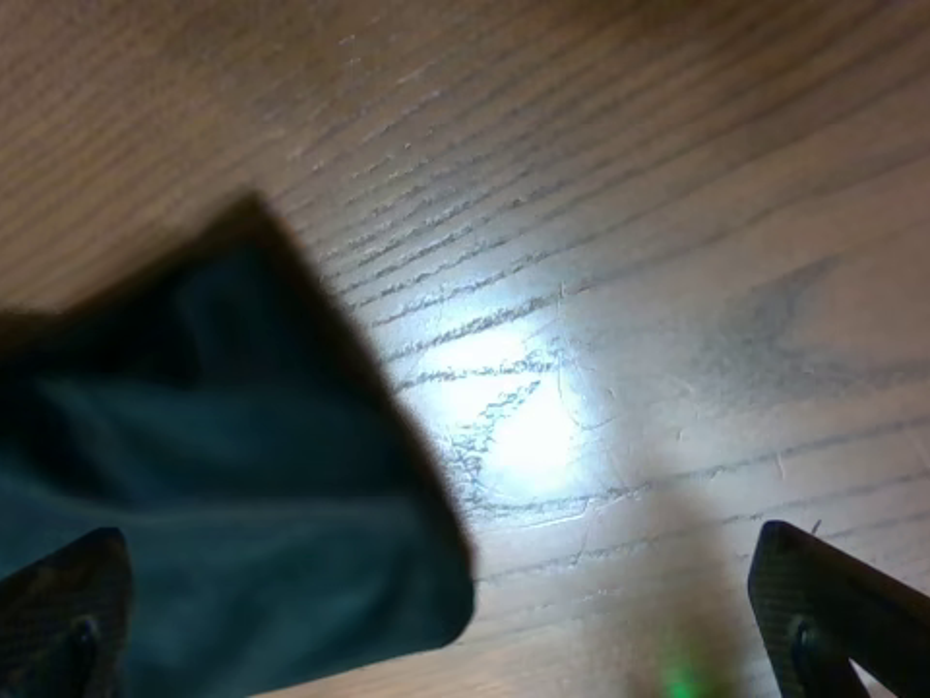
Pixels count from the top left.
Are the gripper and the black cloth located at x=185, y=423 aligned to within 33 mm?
No.
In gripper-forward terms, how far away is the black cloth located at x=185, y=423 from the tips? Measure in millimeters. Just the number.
89
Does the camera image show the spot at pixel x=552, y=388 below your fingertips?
No.
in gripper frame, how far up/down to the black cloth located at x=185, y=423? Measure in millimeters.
down 28
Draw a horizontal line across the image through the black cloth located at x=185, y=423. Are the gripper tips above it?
No.
